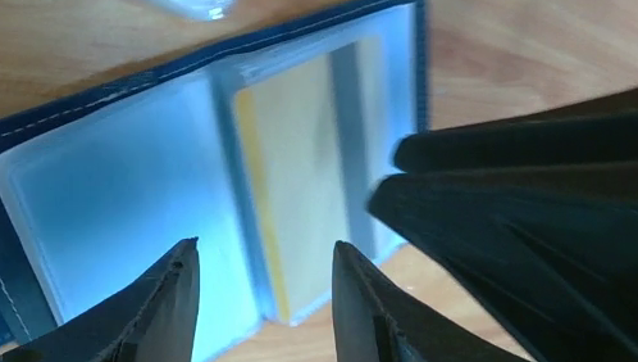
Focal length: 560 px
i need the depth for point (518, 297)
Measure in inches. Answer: 6.3 in
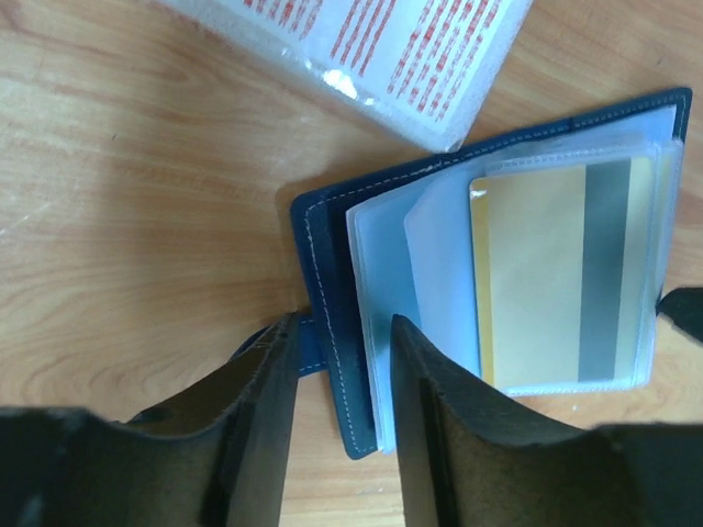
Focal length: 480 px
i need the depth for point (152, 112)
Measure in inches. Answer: 4.6 in
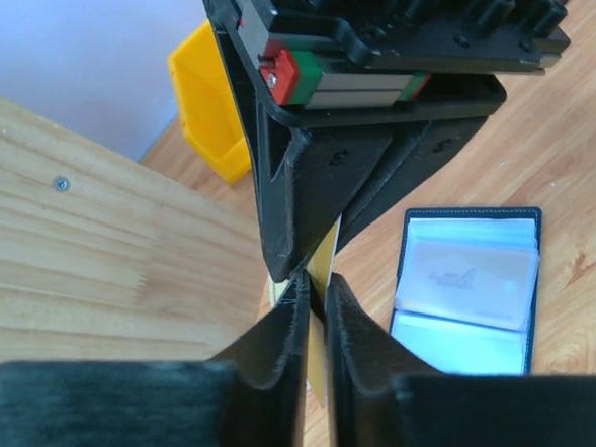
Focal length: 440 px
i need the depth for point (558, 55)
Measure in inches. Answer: 3.9 in
